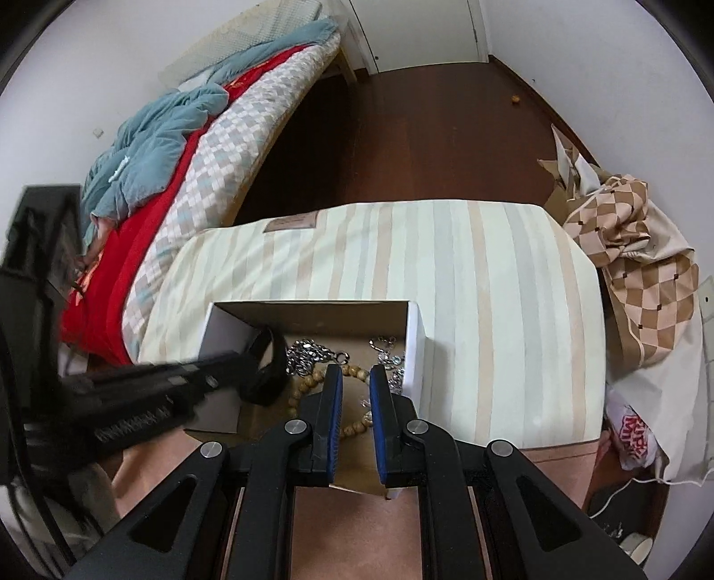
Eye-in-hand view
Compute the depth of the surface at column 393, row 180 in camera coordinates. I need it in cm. Somewhere near 95.3 centimeters.
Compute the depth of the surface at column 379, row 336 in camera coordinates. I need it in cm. Somewhere near 23.4 centimeters.
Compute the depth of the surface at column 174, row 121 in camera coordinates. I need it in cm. Somewhere near 51.9 centimeters.
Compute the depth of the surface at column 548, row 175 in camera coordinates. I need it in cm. Somewhere near 75.6 centimeters.
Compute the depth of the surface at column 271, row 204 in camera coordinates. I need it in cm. Somewhere near 111.0 centimeters.
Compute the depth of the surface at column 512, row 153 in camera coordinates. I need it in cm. Somewhere near 84.6 centimeters.
